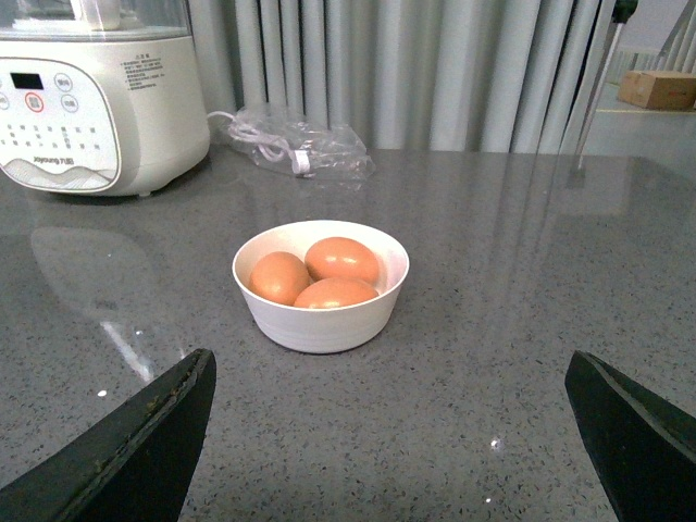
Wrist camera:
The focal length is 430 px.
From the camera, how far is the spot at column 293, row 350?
284 mm or so.
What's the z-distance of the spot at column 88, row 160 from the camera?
445 mm.
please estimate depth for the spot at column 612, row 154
Close to 678 mm.
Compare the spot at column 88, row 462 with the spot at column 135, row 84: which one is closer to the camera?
The spot at column 88, row 462 is closer.
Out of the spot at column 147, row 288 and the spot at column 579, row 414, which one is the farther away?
Probably the spot at column 147, row 288.
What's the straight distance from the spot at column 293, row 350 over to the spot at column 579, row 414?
Close to 209 mm.
